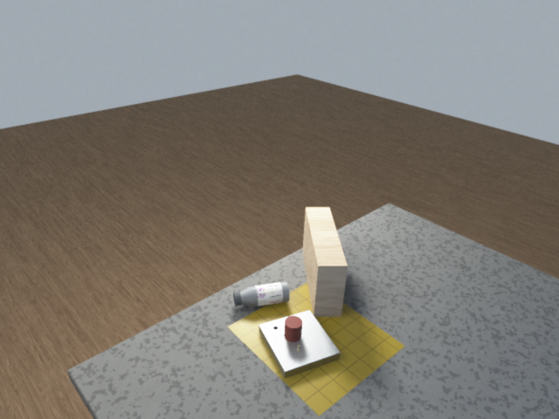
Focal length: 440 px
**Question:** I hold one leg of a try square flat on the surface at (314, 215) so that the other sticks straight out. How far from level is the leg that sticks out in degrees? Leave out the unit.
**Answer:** 90

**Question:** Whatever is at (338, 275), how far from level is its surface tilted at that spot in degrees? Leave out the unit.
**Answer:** 90

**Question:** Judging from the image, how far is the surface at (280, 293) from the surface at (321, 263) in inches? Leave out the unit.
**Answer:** 5.2

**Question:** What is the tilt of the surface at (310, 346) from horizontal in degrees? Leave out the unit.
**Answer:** 0

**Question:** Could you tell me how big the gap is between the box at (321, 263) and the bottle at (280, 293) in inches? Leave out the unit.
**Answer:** 2.0

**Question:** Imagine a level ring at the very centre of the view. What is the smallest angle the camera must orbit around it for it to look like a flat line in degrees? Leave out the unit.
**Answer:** 30

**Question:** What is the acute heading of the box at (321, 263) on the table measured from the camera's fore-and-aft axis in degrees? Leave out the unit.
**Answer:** 4

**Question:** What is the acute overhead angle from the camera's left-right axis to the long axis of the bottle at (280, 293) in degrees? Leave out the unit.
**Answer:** 15

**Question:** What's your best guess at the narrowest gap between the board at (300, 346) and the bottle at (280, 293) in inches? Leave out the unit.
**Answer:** 1.9

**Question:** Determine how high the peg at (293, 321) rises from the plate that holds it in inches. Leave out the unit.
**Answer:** 1.5

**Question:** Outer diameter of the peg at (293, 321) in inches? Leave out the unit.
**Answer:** 1.4

